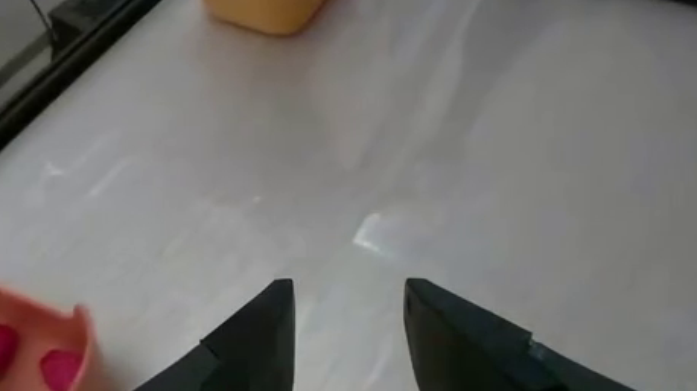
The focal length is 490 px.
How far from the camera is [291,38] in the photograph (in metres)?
0.52

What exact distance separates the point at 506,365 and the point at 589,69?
20.84 inches

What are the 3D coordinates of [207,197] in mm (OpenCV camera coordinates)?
(-116, 1, 399)

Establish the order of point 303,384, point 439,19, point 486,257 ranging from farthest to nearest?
1. point 439,19
2. point 486,257
3. point 303,384

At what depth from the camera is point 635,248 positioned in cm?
40.1

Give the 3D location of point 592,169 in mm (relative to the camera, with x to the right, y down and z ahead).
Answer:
(209, -22, 446)

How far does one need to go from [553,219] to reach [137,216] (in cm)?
33.4

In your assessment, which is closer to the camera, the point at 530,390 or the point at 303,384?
the point at 530,390

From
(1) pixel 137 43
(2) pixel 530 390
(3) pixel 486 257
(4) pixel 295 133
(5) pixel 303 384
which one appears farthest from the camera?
(1) pixel 137 43

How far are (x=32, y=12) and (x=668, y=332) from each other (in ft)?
7.11

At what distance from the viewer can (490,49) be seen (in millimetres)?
533

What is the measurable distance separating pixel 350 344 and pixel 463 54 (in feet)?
1.09

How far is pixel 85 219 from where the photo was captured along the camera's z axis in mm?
376

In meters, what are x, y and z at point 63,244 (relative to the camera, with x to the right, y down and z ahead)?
(-0.222, 0.037, 0.362)

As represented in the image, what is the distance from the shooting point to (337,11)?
21.82 inches

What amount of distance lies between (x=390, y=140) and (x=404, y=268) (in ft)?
0.42

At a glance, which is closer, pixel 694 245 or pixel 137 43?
pixel 694 245

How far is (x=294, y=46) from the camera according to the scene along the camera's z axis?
51.5cm

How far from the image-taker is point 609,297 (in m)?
0.37

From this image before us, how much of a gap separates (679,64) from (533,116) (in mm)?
185

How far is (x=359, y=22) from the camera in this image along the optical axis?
546mm

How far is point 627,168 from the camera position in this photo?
0.45m
